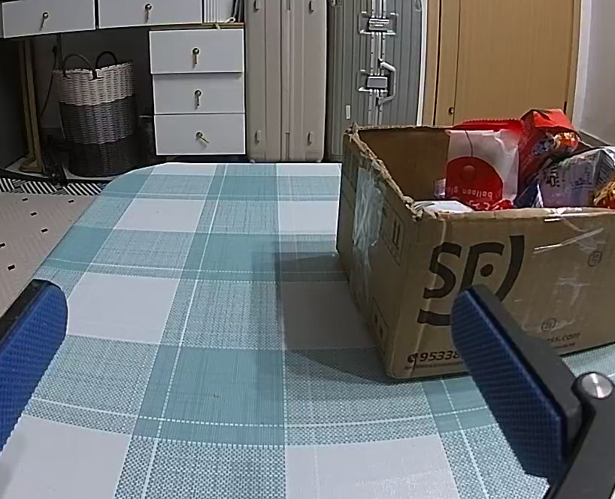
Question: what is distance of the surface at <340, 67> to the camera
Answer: The camera is 166.3 centimetres from the surface at <340, 67>.

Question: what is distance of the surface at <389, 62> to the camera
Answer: The camera is 163.7 centimetres from the surface at <389, 62>.

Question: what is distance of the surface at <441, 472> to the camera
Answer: The camera is 22.9 centimetres from the surface at <441, 472>.

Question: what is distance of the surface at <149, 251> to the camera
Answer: The camera is 43.6 centimetres from the surface at <149, 251>.

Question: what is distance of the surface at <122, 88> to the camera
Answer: The camera is 182.4 centimetres from the surface at <122, 88>.

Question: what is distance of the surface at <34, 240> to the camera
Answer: The camera is 146.7 centimetres from the surface at <34, 240>.

